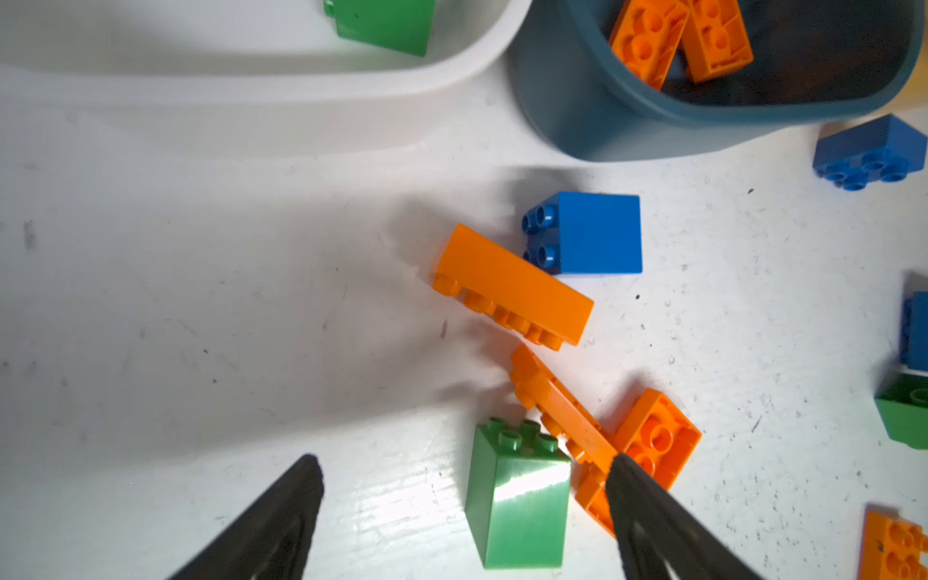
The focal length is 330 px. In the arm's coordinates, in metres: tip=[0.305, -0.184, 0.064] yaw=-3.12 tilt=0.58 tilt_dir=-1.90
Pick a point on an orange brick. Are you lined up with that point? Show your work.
Orange brick: at (533, 305)
Spot straight below the gripper: (432, 412)
Gap right in the picture ≈ 0.035 m
Gap up in the picture ≈ 0.045 m
Picture right, in the arm's axes = (cos(yaw), sin(yaw)) = (cos(-3.12), sin(-3.12)) = (-1.000, -0.022)
Picture up, in the arm's axes = (-sin(yaw), cos(yaw)) = (0.022, -1.000)
Move = gap right × picture right + gap up × picture up = 0.035 × (-1.000, -0.022) + 0.045 × (0.022, -1.000) = (-0.034, -0.046) m
Goal = tip + move = (0.305, -0.184) + (-0.034, -0.046) = (0.271, -0.230) m
Length of the move = √((-0.034)² + (-0.046)²) = 0.057 m
Lined up (within 0.02 m)? 0.057 ≥ 0.02, so no
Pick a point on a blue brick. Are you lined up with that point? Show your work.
Blue brick: at (581, 228)
Spot straight below the gripper: (432, 412)
Gap right in the picture ≈ 0.056 m
Gap up in the picture ≈ 0.074 m
Picture right, in the arm's axes = (cos(yaw), sin(yaw)) = (cos(-3.12), sin(-3.12)) = (-1.000, -0.022)
Picture up, in the arm's axes = (-sin(yaw), cos(yaw)) = (0.022, -1.000)
Move = gap right × picture right + gap up × picture up = 0.056 × (-1.000, -0.022) + 0.074 × (0.022, -1.000) = (-0.054, -0.075) m
Goal = tip + move = (0.305, -0.184) + (-0.054, -0.075) = (0.251, -0.259) m
Length of the move = √((-0.054)² + (-0.075)²) = 0.092 m
Lined up (within 0.02 m)? 0.092 ≥ 0.02, so no
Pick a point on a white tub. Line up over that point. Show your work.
White tub: at (266, 91)
Spot straight below the gripper: (432, 412)
Gap right in the picture ≈ -0.051 m
Gap up in the picture ≈ 0.092 m
Picture right, in the arm's axes = (cos(yaw), sin(yaw)) = (cos(-3.12), sin(-3.12)) = (-1.000, -0.022)
Picture up, in the arm's axes = (-sin(yaw), cos(yaw)) = (0.022, -1.000)
Move = gap right × picture right + gap up × picture up = -0.051 × (-1.000, -0.022) + 0.092 × (0.022, -1.000) = (0.053, -0.091) m
Goal = tip + move = (0.305, -0.184) + (0.053, -0.091) = (0.358, -0.275) m
Length of the move = √(0.053² + (-0.091)²) = 0.105 m
Lined up before the move (within 0.02 m)? 0.105 ≥ 0.02, so no
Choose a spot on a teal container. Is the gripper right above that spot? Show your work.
Teal container: at (836, 51)
Spot straight below the gripper: (432, 412)
Gap right in the picture ≈ 0.180 m
Gap up in the picture ≈ 0.154 m
Picture right, in the arm's axes = (cos(yaw), sin(yaw)) = (cos(-3.12), sin(-3.12)) = (-1.000, -0.022)
Picture up, in the arm's axes = (-sin(yaw), cos(yaw)) = (0.022, -1.000)
Move = gap right × picture right + gap up × picture up = 0.180 × (-1.000, -0.022) + 0.154 × (0.022, -1.000) = (-0.177, -0.158) m
Goal = tip + move = (0.305, -0.184) + (-0.177, -0.158) = (0.128, -0.342) m
Length of the move = √((-0.177)² + (-0.158)²) = 0.237 m
Lined up (within 0.02 m)? 0.237 ≥ 0.02, so no
